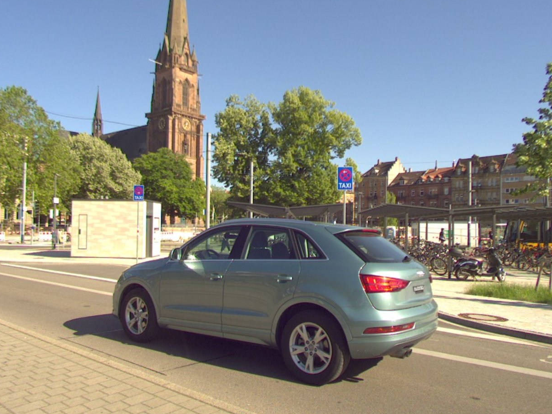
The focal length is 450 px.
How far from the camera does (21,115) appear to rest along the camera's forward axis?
203 ft

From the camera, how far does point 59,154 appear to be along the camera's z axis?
63249 mm

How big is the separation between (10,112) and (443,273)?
69778 mm

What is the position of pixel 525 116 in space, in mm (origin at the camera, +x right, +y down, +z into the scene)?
(6402, -2247, 11988)

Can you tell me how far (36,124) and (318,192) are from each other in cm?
4239

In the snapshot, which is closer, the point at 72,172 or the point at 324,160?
the point at 324,160

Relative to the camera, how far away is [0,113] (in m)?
61.4

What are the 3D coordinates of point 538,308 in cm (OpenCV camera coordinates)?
(543, 205, 963)

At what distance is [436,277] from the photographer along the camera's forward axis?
3833 millimetres

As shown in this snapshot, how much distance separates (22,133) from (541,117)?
64757 mm

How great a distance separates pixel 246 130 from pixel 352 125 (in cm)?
1490

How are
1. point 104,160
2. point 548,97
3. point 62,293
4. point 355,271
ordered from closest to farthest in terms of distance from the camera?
1. point 355,271
2. point 62,293
3. point 548,97
4. point 104,160

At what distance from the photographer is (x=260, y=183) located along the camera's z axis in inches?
2411

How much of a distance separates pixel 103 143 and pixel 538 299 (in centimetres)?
7217

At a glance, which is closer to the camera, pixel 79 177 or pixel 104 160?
pixel 79 177

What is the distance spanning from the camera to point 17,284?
39.1 feet

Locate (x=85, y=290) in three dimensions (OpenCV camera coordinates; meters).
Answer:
(-4.69, 2.00, 10.91)

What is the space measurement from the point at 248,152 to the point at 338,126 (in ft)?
43.3

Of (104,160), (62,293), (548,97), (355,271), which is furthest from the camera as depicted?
(104,160)

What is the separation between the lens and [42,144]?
60.1m

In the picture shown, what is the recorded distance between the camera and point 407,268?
394 centimetres

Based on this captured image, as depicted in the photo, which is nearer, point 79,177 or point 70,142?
point 79,177

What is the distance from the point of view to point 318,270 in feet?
14.1
